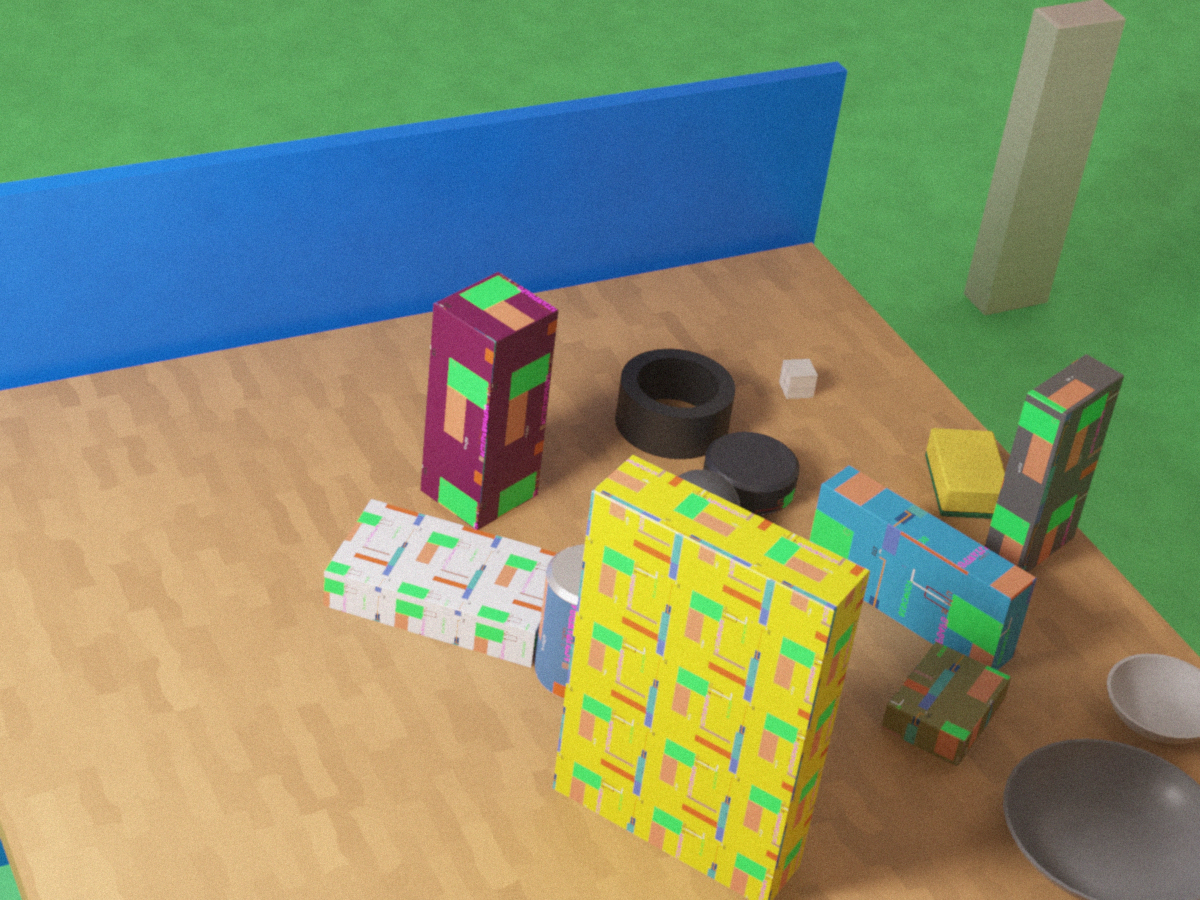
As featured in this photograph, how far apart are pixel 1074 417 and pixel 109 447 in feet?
2.736

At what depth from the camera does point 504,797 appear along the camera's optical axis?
5.544ft

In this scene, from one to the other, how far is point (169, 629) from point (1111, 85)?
9.021 feet

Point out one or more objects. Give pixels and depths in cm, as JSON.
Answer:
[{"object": "bowl", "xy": [1106, 821], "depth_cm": 173.1}, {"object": "box", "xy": [441, 581], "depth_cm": 181.4}]

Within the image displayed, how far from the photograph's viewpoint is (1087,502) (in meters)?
3.103

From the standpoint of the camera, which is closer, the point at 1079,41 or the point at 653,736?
the point at 653,736

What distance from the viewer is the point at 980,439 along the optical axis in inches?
80.90

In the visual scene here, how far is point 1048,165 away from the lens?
3297 millimetres

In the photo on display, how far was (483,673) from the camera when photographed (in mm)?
1793

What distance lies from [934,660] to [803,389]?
1.284 feet

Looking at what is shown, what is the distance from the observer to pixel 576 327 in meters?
2.185

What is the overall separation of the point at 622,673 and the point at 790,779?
142 millimetres

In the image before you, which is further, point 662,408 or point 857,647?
point 662,408

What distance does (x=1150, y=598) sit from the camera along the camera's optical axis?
9.694 feet

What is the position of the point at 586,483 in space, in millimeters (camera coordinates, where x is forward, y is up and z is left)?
(1996, -30, 12)

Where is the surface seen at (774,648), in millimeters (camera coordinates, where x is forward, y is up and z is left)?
(1496, -133, -117)

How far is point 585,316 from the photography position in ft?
7.222
